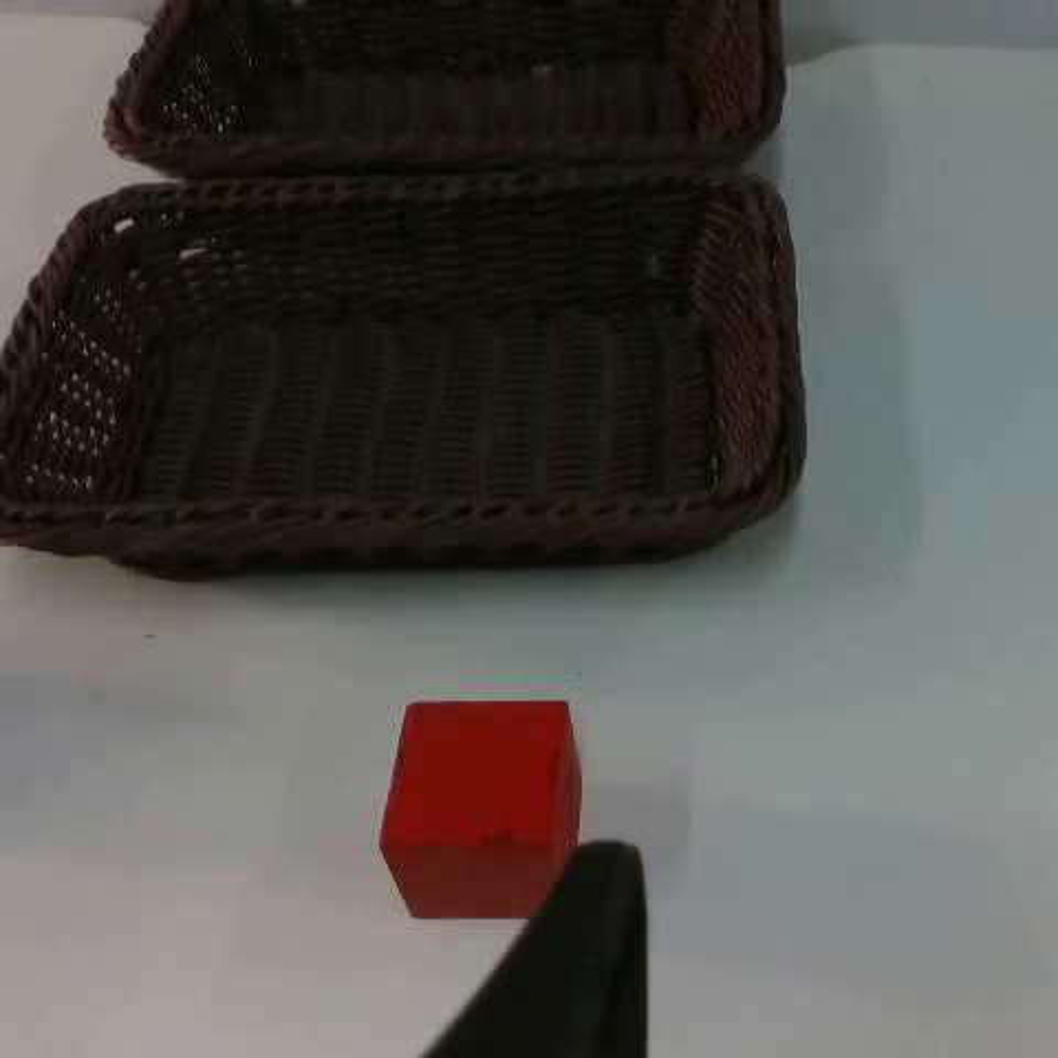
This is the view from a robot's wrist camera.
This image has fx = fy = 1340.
<question>Estimate the red cube's real width, not how big it looks in the image.
A. 0.25m
B. 0.12m
C. 0.06m</question>
<answer>C. 0.06m</answer>
<question>What's the camera depth reading for the red cube?
A. 0.39m
B. 0.23m</question>
<answer>A. 0.39m</answer>
